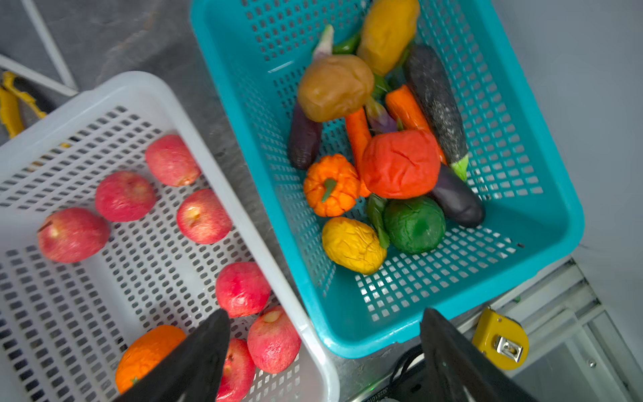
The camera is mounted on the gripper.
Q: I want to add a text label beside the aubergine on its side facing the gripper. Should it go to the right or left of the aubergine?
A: Left.
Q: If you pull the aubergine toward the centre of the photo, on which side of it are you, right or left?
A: Left.
